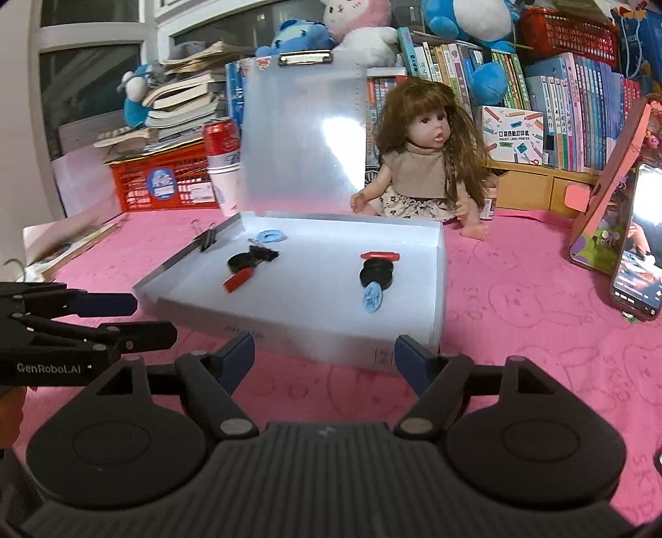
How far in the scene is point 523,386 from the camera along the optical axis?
0.07 m

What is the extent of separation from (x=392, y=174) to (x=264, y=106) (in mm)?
263

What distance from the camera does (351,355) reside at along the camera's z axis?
213 millimetres

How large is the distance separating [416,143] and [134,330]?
412mm

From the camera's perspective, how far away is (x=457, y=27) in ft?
1.30

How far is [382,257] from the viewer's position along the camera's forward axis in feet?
1.15

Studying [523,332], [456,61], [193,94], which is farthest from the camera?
[193,94]

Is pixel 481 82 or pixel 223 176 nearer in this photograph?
pixel 481 82

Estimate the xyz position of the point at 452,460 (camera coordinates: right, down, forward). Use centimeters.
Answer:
(2.3, 3.6, 4.5)

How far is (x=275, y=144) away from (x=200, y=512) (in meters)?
0.54

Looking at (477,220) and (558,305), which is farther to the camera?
(477,220)

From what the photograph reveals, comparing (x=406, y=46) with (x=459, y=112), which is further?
(x=406, y=46)

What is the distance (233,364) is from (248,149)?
48.4 centimetres

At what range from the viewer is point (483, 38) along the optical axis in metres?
0.41

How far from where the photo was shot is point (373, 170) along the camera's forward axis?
0.50 metres

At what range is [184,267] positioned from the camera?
0.35m

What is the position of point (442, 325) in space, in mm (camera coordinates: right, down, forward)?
(83, 44, 209)

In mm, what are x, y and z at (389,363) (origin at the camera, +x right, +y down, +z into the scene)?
(43, 70, 205)

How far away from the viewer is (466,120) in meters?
0.39

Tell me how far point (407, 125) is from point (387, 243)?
0.560 ft

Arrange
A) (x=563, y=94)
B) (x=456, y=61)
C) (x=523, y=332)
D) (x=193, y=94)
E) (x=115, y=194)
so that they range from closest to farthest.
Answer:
1. (x=523, y=332)
2. (x=563, y=94)
3. (x=456, y=61)
4. (x=193, y=94)
5. (x=115, y=194)

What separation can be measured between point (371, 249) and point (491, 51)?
0.44 metres

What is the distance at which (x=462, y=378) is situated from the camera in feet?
0.25
